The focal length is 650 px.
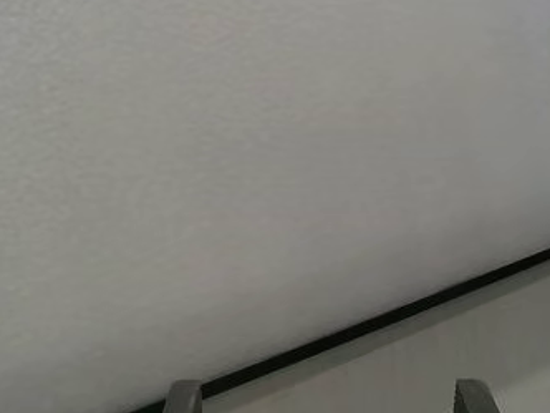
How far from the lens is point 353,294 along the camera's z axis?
547mm

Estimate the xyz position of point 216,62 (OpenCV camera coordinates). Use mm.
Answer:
(-43, -105, 478)

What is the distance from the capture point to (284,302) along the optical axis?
1.674 ft

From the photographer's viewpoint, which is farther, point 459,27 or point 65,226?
point 459,27

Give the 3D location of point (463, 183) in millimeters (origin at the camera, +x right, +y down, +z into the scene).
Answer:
(180, -22, 620)

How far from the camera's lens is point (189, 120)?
0.467 metres

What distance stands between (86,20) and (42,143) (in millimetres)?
86

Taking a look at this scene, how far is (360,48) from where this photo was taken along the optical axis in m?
0.546

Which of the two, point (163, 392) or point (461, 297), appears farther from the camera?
point (461, 297)

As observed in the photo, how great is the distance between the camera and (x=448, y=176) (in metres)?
0.607

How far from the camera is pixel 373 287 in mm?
559

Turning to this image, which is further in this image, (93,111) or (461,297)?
(461,297)

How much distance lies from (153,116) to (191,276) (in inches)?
4.55

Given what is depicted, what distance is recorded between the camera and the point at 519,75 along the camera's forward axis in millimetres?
660

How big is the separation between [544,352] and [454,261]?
0.193 m

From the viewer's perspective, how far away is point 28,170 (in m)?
0.409

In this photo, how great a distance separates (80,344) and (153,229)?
0.089 m

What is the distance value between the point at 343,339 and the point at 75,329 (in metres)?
0.219

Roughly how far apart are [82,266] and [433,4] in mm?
384

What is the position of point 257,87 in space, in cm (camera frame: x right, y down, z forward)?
(-1.3, -9.1, 49.6)

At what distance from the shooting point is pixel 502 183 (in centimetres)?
65.5
